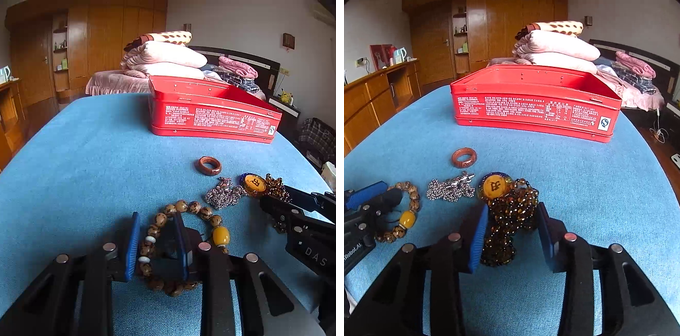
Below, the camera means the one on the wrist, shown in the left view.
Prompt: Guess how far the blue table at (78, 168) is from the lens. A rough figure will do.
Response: 17 centimetres

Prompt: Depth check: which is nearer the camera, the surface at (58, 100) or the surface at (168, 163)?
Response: the surface at (168, 163)

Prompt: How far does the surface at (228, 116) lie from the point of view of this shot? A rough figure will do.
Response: 23 centimetres

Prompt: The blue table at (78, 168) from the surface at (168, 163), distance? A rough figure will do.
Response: 11 centimetres

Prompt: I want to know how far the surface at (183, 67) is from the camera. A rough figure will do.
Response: 116 centimetres

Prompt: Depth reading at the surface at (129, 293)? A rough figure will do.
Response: 8 centimetres

